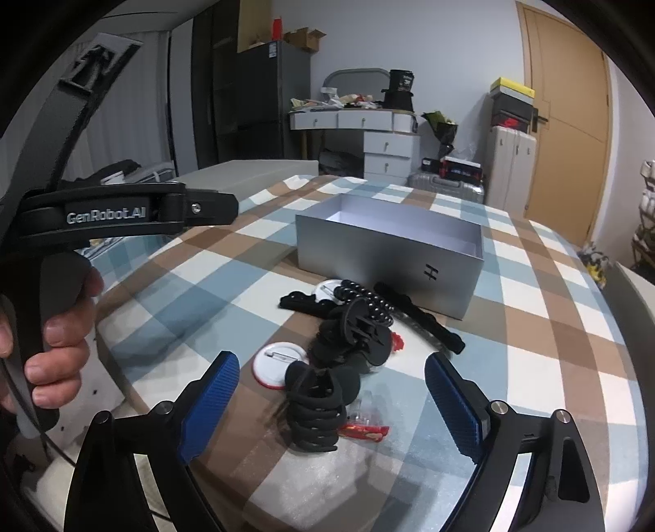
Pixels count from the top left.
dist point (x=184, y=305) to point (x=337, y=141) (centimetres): 222.2
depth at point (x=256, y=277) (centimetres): 26.9
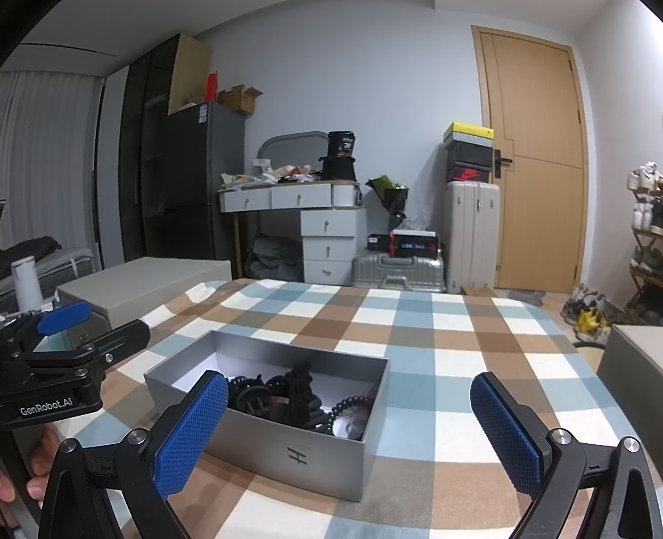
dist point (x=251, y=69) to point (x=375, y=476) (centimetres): 280.6
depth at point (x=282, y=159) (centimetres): 211.0
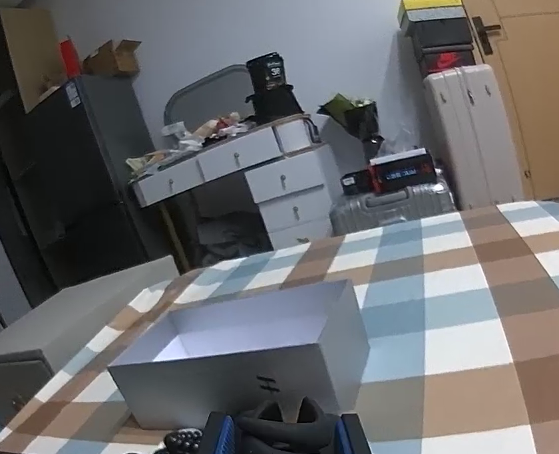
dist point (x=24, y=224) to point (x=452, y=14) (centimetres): 275.7
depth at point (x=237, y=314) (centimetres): 34.9
